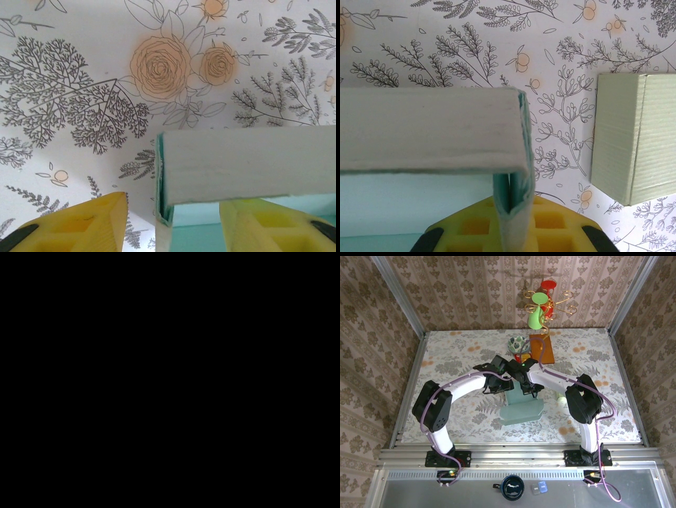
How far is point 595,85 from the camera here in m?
0.175

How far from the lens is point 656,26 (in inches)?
7.24

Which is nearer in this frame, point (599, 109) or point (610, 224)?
point (599, 109)

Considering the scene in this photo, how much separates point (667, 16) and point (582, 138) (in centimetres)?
13.7

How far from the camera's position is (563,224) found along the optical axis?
0.065 meters

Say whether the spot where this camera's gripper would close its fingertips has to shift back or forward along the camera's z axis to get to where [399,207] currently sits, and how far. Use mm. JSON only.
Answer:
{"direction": "forward", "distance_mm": 48}

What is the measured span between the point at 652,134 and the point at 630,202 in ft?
0.180

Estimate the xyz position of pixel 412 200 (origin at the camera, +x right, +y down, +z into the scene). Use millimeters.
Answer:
(-67, 52, 142)

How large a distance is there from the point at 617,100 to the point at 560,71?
0.049 meters

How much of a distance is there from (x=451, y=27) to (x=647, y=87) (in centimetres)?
13.7

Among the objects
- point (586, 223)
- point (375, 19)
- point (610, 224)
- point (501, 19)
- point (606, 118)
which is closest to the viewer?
point (586, 223)

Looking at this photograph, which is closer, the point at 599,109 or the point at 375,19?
the point at 375,19

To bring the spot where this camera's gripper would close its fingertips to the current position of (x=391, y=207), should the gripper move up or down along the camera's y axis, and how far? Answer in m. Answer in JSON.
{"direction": "down", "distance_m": 0.021}

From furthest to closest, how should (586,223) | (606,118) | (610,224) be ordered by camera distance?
(610,224) → (606,118) → (586,223)

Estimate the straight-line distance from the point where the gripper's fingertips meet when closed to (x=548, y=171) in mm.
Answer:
90

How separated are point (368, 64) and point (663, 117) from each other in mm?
201

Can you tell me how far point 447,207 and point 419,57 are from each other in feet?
0.345

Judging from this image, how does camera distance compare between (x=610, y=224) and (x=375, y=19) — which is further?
(x=610, y=224)

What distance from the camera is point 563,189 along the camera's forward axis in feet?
0.612

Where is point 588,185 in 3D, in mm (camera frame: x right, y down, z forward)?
(75, 57, 196)

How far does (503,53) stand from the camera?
0.144 metres

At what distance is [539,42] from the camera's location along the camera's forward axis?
0.151m

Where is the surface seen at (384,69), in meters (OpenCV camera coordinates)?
(-0.075, -0.034, 0.122)

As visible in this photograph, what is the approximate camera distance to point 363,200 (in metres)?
0.134

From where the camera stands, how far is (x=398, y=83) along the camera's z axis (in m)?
0.126

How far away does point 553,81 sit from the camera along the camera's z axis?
0.161 meters

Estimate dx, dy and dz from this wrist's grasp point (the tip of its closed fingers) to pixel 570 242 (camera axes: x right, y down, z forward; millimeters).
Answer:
(16, -3, -36)
